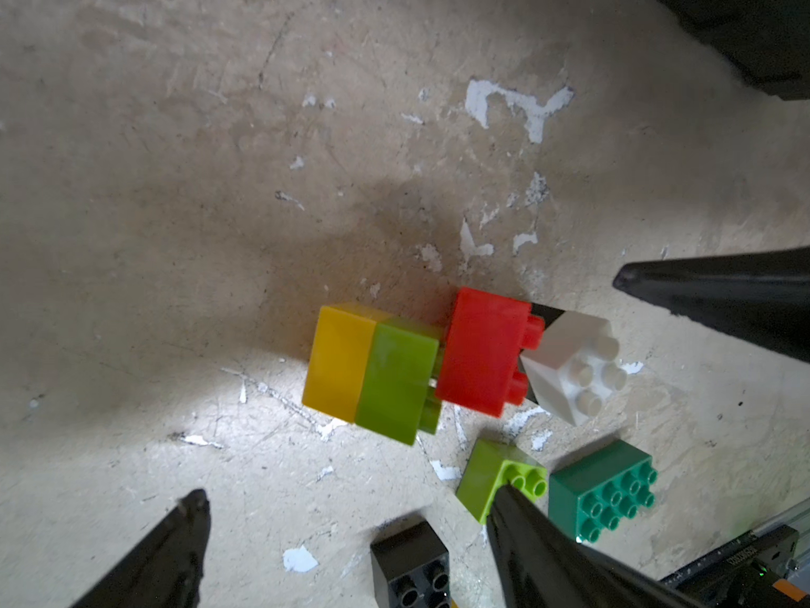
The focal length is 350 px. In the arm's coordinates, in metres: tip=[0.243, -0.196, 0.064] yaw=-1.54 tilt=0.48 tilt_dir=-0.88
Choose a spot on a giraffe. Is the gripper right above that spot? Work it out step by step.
Giraffe: pixel (405, 366)
Going straight down, the gripper lands at: (309, 417)
Error right in the image: about 0.020 m
Error up in the image: about 0.031 m
Image right, in the arm's axes = (cos(yaw), sin(yaw)) = (cos(-1.54), sin(-1.54)) = (0.031, -1.000)
Image up, in the arm's axes = (-sin(yaw), cos(yaw)) = (1.000, 0.031)
Move = error right * image right + error up * image up = 0.020 * (0.031, -1.000) + 0.031 * (1.000, 0.031) = (0.032, -0.019) m
New position = tip + move = (0.243, -0.196) + (0.032, -0.019) = (0.275, -0.215) m
Distance to move = sqrt(0.032^2 + (-0.019)^2) = 0.037 m
Lined up (within 0.02 m)? 0.037 >= 0.02, so no
